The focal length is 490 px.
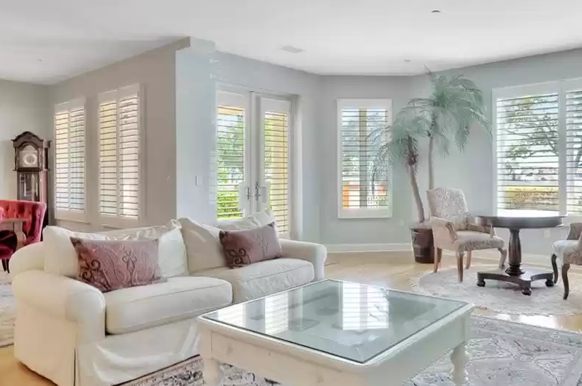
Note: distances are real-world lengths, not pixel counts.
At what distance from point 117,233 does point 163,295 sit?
81 centimetres

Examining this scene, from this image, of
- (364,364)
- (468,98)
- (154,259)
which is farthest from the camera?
(468,98)

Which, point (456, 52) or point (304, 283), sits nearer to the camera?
point (304, 283)

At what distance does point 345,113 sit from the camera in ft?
22.8

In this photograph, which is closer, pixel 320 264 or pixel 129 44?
pixel 320 264

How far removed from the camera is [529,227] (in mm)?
4277

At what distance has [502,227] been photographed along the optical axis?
14.7 feet

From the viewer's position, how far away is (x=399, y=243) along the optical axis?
277 inches

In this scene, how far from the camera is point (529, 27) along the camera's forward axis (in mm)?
4404

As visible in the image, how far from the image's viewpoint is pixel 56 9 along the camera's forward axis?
172 inches

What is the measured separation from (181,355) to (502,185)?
14.7ft

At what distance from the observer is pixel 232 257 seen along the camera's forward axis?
12.3 feet

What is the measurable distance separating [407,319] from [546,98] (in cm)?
432

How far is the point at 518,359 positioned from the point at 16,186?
298 inches

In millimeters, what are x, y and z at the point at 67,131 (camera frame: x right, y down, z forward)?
(-3184, -933, 7610)

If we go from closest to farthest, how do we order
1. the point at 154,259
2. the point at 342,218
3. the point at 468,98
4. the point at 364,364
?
the point at 364,364 < the point at 154,259 < the point at 468,98 < the point at 342,218

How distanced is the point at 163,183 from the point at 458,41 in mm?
3544

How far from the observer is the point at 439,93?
5.95 meters

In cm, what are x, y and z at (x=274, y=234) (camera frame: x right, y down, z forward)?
(-10, 32, 405)

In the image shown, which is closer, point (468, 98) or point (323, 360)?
point (323, 360)

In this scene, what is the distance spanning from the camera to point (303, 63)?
246 inches

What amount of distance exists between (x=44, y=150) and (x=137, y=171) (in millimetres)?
2695

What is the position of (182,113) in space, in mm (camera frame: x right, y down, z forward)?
(-1105, -863, 5342)
